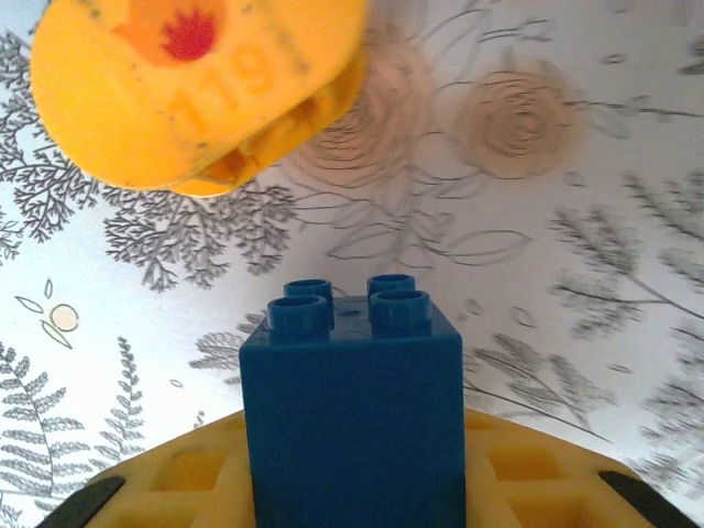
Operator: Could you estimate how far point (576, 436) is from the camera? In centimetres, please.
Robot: 11.3
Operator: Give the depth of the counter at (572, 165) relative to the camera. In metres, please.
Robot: 0.106
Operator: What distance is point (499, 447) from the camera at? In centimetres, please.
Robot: 7.0
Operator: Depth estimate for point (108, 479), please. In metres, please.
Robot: 0.063
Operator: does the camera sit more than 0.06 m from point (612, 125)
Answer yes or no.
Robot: Yes.
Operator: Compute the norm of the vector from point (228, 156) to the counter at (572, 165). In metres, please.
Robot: 0.083
